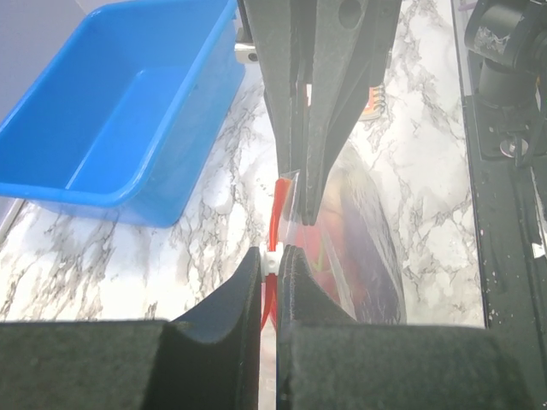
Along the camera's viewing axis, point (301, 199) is 6 in out.
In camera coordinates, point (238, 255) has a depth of 18 in.
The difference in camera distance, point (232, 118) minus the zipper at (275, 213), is 18 in.
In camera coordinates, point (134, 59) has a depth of 29 in.
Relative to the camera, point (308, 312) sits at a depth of 3 in.
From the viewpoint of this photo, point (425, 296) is 15 in away.
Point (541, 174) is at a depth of 16 in.
